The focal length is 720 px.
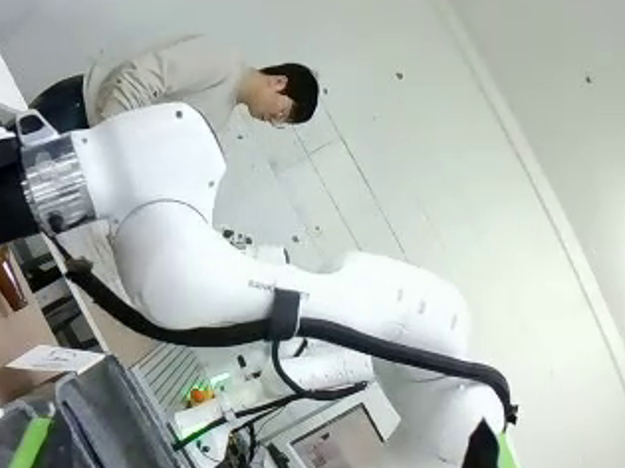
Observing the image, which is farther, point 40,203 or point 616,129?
point 616,129

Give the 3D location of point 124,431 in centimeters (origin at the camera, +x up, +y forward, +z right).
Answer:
(-28.6, 98.9, -26.9)

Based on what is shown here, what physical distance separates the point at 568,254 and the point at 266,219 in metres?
1.538

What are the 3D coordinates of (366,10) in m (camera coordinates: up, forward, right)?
(1.149, 3.603, 0.295)

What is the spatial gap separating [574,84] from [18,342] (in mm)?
2478

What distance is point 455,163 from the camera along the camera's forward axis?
11.669 feet

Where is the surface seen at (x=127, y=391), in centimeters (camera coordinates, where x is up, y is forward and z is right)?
(-22.8, 99.8, -26.4)

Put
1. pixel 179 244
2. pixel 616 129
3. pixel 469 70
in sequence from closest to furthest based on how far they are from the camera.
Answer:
pixel 179 244 → pixel 616 129 → pixel 469 70

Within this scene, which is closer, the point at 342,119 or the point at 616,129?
the point at 616,129

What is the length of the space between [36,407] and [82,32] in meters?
2.769

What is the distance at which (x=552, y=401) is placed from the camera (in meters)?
3.480

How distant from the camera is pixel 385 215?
355.4 cm

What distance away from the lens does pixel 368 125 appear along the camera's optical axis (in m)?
3.580

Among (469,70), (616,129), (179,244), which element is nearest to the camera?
(179,244)

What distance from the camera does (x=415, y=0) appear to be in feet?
11.820

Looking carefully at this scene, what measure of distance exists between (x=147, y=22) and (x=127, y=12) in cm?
21.2

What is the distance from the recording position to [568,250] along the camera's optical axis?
3.495 meters

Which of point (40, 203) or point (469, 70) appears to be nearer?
point (40, 203)

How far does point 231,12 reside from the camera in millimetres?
3598

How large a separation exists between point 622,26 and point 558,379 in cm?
189.1

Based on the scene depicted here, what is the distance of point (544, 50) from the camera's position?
112.32 inches

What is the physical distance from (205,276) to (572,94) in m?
2.612

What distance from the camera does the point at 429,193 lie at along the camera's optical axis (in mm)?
3553
